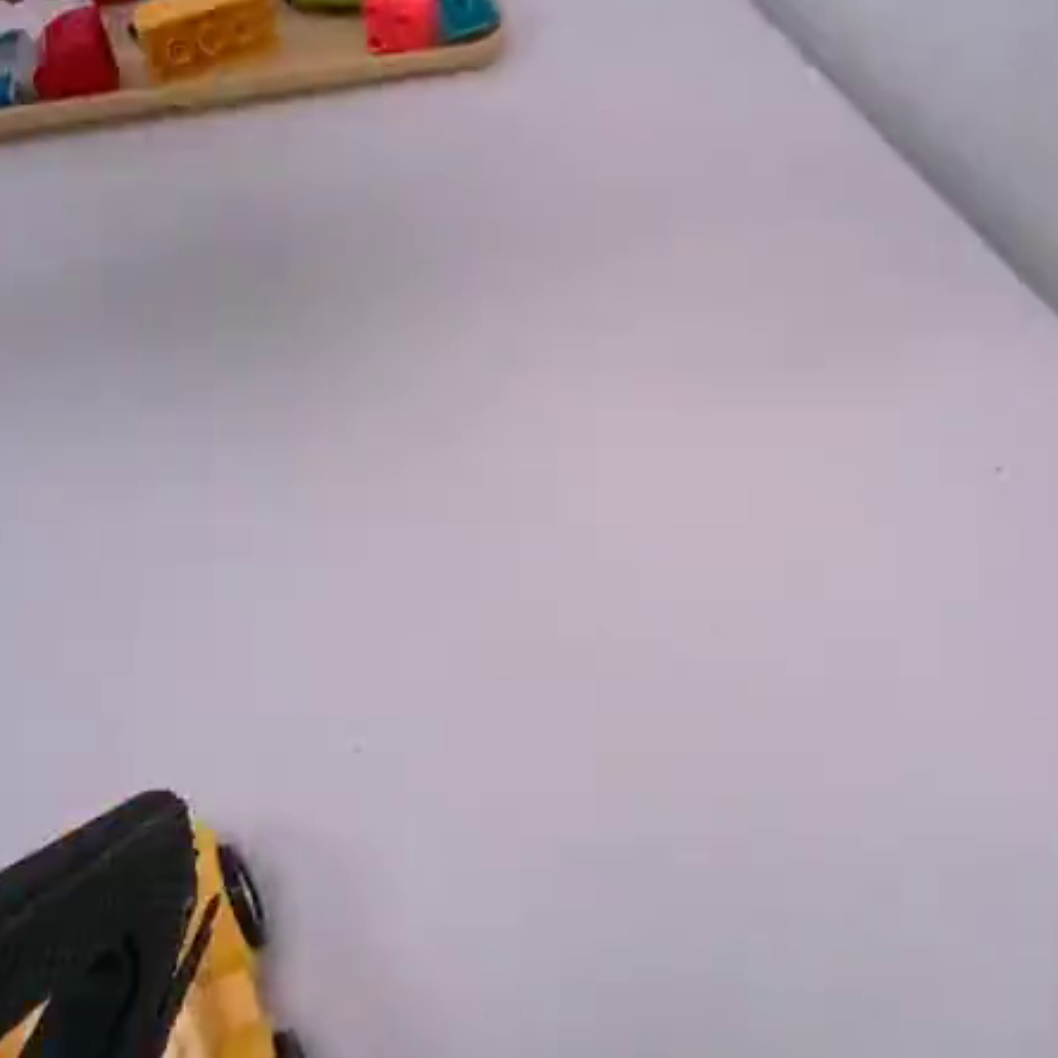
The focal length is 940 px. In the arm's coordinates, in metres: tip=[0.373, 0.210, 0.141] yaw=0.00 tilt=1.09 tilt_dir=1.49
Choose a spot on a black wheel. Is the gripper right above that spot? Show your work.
Black wheel: at (234, 868)
Where the gripper would land: (551, 1044)
Gap right in the image: about -0.084 m
Gap up in the image: about 0.037 m
Image right, in the arm's axes = (cos(yaw), sin(yaw)) = (cos(0.00), sin(0.00)) = (1.000, 0.000)
Image up, in the arm's axes = (-sin(yaw), cos(yaw)) = (0.000, 1.000)
Move = gap right * image right + gap up * image up = -0.084 * (1.000, 0.000) + 0.037 * (0.000, 1.000) = (-0.084, 0.037) m
Target = tip + move = (0.373, 0.210) + (-0.084, 0.037) = (0.289, 0.247) m
Length of the move = sqrt((-0.084)^2 + 0.037^2) = 0.092 m
Lined up (within 0.02 m)? 0.092 >= 0.02, so no
